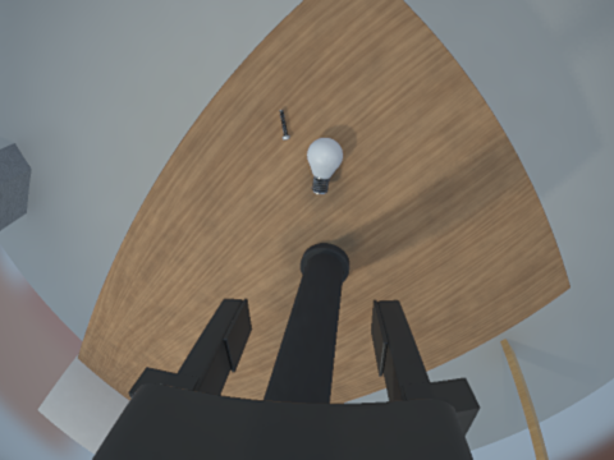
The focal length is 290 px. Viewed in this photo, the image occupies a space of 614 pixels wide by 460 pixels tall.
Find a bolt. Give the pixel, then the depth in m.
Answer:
[284, 125], 0.414 m

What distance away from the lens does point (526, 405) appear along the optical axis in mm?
1211

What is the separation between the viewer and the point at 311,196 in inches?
18.54

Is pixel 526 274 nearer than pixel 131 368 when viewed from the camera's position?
Yes

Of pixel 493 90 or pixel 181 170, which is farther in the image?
pixel 493 90

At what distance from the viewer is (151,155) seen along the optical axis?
1.519 m

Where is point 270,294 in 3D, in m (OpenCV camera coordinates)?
(-0.077, 0.135, 0.592)

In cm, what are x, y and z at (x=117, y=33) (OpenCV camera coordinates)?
(-113.9, -115.3, 117.3)

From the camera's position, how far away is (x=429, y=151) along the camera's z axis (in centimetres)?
40.0

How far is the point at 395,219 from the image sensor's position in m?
0.463

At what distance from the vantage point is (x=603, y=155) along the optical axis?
3.248 ft

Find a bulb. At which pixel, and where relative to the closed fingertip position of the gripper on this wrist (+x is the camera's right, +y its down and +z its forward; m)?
[324,162], offset (0.022, -0.131, 0.261)

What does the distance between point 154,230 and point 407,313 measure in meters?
0.567

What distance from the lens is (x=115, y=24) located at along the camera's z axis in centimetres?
114.5

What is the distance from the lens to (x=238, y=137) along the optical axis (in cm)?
44.3

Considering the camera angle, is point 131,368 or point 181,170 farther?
point 131,368

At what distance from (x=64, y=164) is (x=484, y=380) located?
3.963 meters

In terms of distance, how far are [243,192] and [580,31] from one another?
1785 mm

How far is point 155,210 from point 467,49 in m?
1.360
